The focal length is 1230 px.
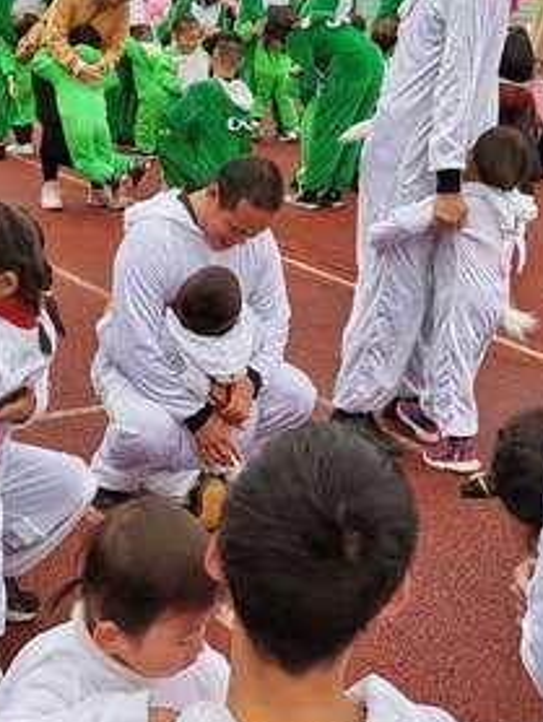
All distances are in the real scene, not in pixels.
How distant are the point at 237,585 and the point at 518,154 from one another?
359 cm

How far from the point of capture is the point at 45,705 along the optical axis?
1617 mm

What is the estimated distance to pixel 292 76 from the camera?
11.3 m

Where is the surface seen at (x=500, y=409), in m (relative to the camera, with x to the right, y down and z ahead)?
(1.03, 0.22, 5.72)

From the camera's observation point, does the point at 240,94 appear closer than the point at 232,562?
No

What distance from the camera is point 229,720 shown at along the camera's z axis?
1.31m

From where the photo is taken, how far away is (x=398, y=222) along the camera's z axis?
15.6 feet

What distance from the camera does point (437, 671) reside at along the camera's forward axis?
140 inches

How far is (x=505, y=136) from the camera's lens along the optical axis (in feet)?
15.1

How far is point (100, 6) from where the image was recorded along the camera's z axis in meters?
8.32

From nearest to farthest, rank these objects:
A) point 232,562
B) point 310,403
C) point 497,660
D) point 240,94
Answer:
point 232,562, point 497,660, point 310,403, point 240,94

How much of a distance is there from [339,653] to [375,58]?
784 centimetres

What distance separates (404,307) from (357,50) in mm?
4296

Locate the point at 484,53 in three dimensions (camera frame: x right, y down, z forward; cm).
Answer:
(75, -110, 452)

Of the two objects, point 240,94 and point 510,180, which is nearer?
point 510,180

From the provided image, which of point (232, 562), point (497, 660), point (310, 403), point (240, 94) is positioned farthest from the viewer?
point (240, 94)

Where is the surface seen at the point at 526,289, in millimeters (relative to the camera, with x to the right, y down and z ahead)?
(1529, -428, 7642)

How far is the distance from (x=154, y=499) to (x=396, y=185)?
131 inches

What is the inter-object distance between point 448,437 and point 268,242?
1205 mm

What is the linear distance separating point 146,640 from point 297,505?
49 cm

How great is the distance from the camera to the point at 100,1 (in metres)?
8.28

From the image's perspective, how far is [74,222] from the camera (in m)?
8.23

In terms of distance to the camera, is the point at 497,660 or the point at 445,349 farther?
the point at 445,349
